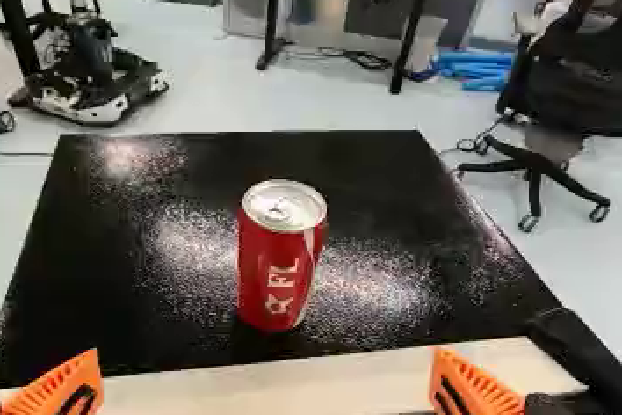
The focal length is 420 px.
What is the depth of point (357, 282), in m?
0.378
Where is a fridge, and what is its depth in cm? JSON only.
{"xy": [385, 206], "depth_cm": 45.7}
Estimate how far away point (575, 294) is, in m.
1.527
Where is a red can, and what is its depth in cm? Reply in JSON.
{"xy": [278, 268], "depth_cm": 28.7}
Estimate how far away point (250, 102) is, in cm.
236.7
